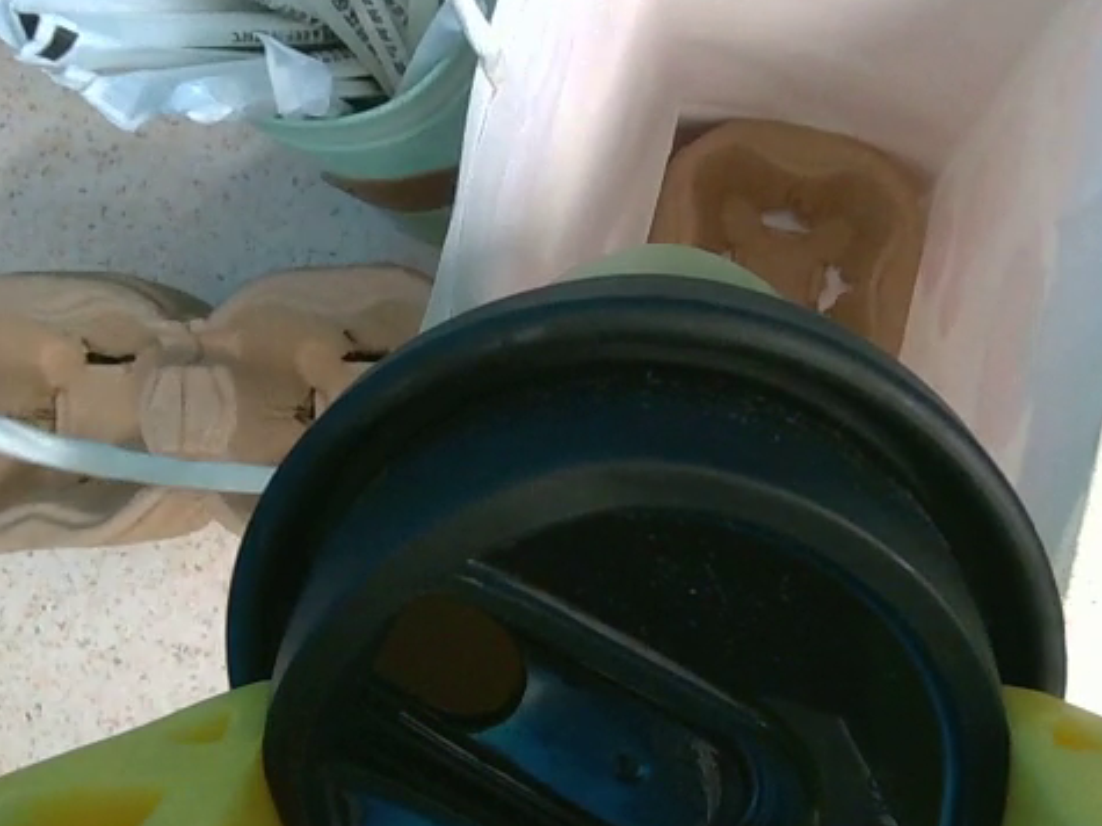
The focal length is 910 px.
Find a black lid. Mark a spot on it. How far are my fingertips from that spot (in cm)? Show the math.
Where the fingertips would meet: pixel (638, 741), depth: about 9.3 cm
Black lid: pixel (727, 578), depth: about 7.5 cm
Forward = object depth - fingertip depth = 7.5 - 9.3 = -1.8 cm
Right of the fingertips: about 0.7 cm
Down from the fingertips: about -2.0 cm
Distance = sqrt(forward^2 + right^2 + down^2) = sqrt((-1.8)^2 + 0.7^2 + (-2.0)^2) = 2.8 cm
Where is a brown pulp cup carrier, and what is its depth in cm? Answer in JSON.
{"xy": [815, 212], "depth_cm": 38.0}
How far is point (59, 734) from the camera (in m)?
0.428
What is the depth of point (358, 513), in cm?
7.9
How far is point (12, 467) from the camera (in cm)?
35.5
